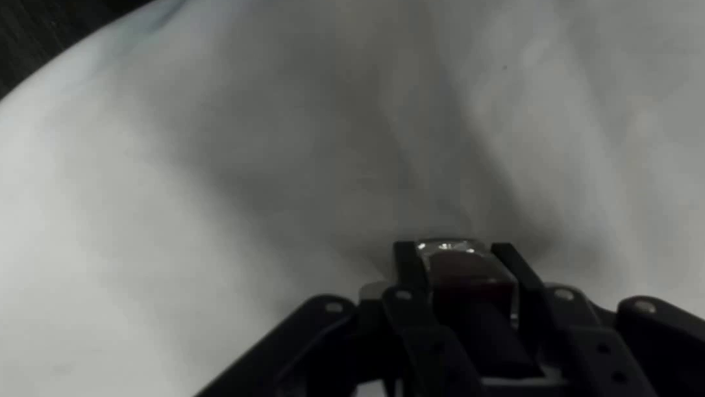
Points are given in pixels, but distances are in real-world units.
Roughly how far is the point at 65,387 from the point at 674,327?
20.3cm

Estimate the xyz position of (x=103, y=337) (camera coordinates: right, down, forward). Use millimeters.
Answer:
(-93, 52, 180)

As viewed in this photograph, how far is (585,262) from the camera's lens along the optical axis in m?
0.178

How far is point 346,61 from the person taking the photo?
0.538ft

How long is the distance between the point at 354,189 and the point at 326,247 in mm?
24

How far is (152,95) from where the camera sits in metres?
0.165

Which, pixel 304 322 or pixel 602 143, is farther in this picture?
pixel 602 143

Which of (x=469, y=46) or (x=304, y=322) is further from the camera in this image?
(x=469, y=46)

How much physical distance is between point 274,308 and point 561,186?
11.6 centimetres

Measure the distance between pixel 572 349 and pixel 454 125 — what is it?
0.306 ft

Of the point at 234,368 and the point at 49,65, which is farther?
the point at 49,65

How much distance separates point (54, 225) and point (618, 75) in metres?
0.207

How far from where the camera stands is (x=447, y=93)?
0.546ft

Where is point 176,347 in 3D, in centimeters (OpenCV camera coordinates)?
(-6.6, 5.6, 18.2)

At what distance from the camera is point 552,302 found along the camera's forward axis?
12.2 cm

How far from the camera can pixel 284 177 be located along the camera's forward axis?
0.171 m

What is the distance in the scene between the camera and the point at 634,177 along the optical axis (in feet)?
0.566

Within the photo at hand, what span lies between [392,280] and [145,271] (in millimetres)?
91

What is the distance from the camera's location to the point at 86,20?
3.147ft

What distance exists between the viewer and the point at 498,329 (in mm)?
125

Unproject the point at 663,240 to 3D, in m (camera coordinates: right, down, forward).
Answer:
(0.119, 0.016, 0.177)
